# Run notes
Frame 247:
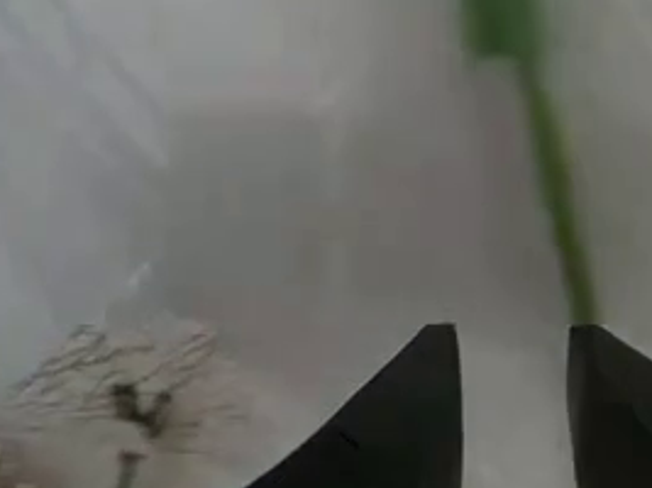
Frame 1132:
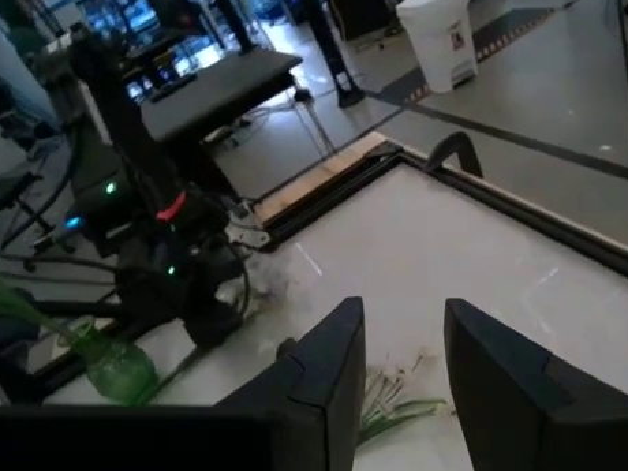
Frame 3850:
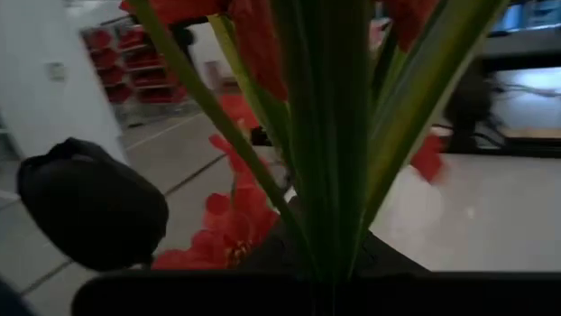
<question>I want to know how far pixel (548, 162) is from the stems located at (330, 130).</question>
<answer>783 mm.</answer>
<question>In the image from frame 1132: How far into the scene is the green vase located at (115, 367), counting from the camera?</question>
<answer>606 mm.</answer>
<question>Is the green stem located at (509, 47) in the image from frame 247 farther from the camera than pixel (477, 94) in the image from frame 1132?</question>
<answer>No.</answer>
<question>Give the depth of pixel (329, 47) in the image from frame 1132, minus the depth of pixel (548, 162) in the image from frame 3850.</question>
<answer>2902 mm.</answer>
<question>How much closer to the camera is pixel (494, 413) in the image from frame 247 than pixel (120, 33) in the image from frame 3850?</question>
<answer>4256 mm.</answer>
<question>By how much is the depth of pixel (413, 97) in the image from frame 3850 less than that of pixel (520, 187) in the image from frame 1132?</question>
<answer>1854 mm.</answer>
